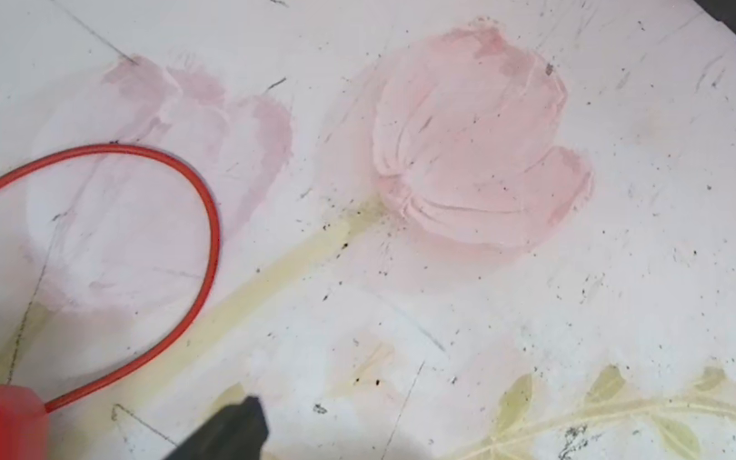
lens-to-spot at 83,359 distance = 27.7 centimeters.
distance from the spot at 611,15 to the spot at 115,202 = 24.8 centimeters.
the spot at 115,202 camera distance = 28.5 centimeters.
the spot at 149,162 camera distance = 28.7 centimeters.
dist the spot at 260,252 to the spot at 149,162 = 5.6 centimeters.
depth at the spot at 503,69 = 30.4 centimeters.
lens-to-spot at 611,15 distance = 31.2 centimeters.
